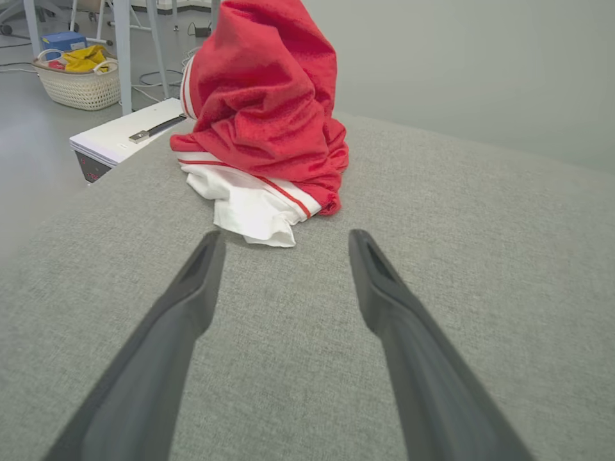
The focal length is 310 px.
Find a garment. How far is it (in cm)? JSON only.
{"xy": [265, 109], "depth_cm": 22.2}
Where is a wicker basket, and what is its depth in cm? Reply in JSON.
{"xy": [79, 86], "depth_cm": 110.7}
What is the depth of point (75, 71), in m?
1.080
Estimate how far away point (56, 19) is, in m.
2.039
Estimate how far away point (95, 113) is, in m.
1.186
